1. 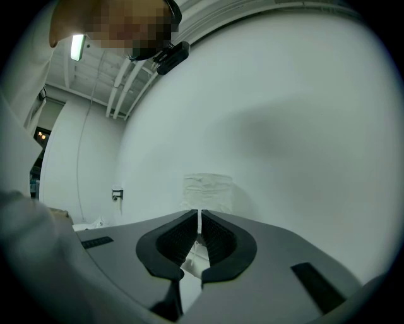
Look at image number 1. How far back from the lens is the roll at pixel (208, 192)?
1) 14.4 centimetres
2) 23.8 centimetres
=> 1
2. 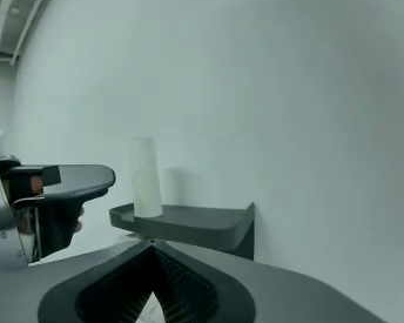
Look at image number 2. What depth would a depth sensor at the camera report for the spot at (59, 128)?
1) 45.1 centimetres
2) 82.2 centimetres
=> 1
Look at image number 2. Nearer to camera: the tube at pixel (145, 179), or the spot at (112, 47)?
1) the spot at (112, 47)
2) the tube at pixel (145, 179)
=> 2
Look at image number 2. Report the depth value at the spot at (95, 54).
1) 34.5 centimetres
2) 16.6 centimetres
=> 1
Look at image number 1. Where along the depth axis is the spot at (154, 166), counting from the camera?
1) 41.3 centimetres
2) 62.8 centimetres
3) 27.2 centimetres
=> 1
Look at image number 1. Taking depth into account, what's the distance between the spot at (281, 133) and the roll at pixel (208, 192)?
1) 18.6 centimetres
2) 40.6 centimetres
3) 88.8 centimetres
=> 1
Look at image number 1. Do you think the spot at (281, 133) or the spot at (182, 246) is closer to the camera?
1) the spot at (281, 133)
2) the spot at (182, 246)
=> 2
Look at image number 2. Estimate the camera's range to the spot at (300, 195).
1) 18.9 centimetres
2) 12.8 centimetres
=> 1
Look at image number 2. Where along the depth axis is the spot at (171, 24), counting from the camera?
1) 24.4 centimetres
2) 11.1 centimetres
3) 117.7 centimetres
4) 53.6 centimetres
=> 1
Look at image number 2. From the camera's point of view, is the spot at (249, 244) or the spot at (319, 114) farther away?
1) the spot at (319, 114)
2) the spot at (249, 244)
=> 2
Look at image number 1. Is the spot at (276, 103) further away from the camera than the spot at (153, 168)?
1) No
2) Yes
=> 1
